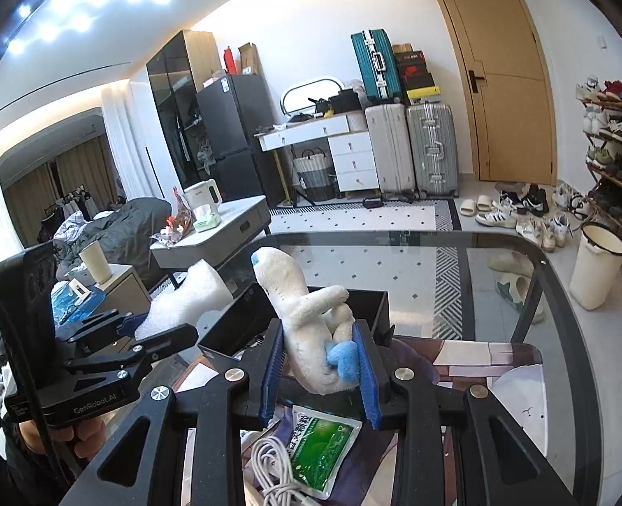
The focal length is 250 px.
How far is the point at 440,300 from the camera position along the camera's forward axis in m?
0.33

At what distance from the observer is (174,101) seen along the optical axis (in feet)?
7.51

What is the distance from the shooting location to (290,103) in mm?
2201

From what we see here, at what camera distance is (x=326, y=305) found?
122mm

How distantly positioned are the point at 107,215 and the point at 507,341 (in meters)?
2.65

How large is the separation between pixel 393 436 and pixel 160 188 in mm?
3762

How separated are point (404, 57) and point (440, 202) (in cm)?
121.3

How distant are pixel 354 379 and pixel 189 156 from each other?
10.428ft

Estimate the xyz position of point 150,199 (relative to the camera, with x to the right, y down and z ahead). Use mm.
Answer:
(-1432, -496, 1889)

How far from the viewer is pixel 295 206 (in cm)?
237.7

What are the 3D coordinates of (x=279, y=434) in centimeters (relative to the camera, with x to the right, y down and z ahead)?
(-3.4, 18.1, 20.4)

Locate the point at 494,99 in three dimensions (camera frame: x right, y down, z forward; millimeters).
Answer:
(1585, -1386, 1467)

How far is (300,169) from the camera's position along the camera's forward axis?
2.28m

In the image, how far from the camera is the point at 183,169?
2.74 metres

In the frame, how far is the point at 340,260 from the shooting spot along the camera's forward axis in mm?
495

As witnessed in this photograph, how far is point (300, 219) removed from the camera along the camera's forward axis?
2.04 metres

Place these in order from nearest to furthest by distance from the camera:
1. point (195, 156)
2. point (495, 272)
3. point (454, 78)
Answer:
point (495, 272), point (454, 78), point (195, 156)

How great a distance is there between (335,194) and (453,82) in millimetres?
1563

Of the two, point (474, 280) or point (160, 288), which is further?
point (160, 288)

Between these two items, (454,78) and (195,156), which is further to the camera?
(195,156)

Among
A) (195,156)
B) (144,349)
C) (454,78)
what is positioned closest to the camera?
(144,349)

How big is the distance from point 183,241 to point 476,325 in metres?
1.27

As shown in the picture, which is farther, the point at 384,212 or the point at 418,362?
the point at 384,212
